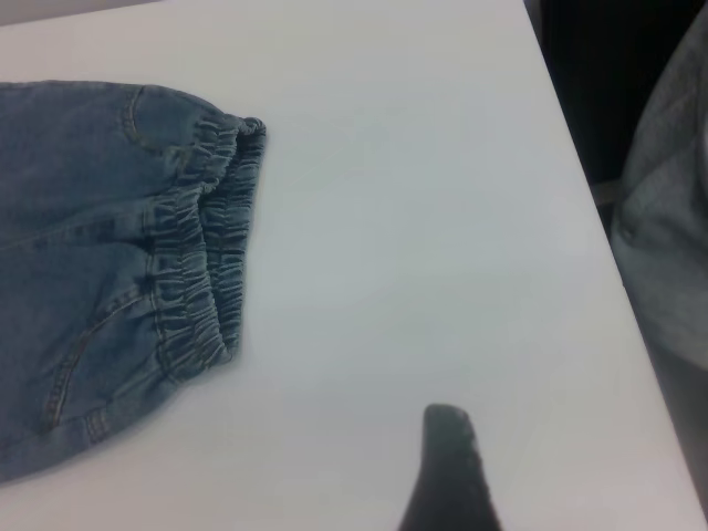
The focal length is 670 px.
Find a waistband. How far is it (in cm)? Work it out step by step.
Pixel: (205, 254)
Opposite edges: (154, 239), (245, 251)
Span in the image = sqrt((245 - 154)**2 + (251 - 239)**2) = 92 px
True span ~ 6.9 cm
Distance = focal length * true span / span in the image = 670 * 6.9 / 92 = 50.2 cm
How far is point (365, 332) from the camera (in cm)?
45.4
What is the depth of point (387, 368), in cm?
43.8
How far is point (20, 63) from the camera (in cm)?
65.5
